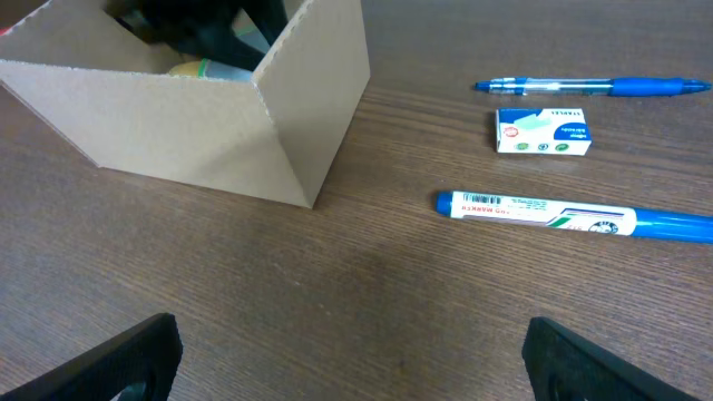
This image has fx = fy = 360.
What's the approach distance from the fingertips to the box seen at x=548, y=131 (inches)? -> 5.9 inches
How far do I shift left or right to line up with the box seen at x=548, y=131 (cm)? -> Right 12.0 centimetres
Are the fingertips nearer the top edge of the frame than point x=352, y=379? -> Yes
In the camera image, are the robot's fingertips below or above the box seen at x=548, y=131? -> Below
